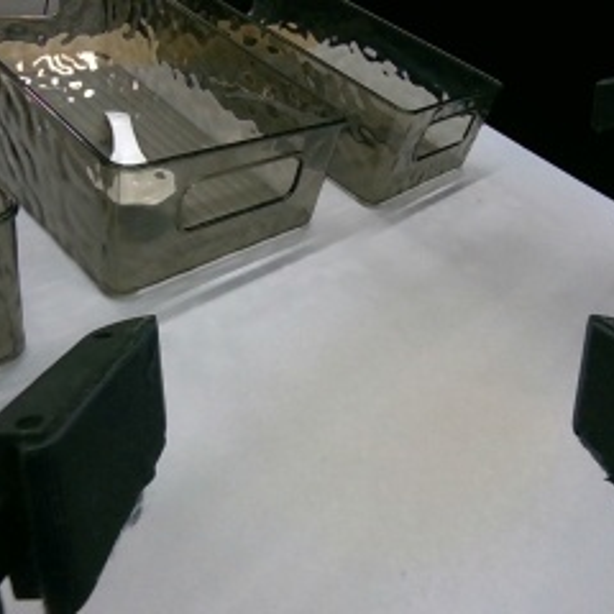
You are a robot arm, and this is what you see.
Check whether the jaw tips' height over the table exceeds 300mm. no
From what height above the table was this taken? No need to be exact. 209mm
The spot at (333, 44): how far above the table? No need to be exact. 34mm
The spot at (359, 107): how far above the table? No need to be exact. 62mm
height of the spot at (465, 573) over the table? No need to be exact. 0mm
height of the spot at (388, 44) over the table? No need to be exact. 59mm
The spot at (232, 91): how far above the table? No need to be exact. 45mm
